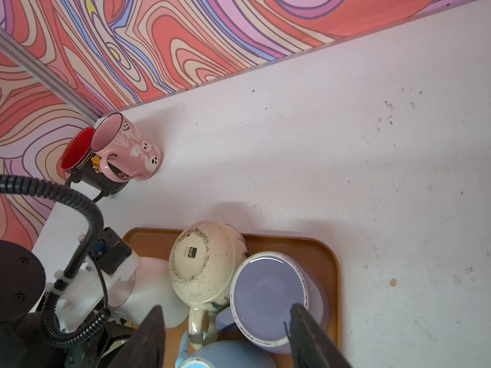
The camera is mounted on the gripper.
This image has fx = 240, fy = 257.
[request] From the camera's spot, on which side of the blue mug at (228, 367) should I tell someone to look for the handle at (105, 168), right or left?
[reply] left
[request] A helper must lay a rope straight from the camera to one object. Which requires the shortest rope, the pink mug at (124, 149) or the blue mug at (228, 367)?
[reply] the blue mug
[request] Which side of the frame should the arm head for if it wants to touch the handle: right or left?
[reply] left
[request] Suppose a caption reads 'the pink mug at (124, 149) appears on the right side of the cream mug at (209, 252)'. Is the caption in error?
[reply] yes
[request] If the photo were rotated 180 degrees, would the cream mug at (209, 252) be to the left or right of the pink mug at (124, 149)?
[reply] left
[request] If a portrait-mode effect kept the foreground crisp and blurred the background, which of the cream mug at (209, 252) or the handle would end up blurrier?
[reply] the handle
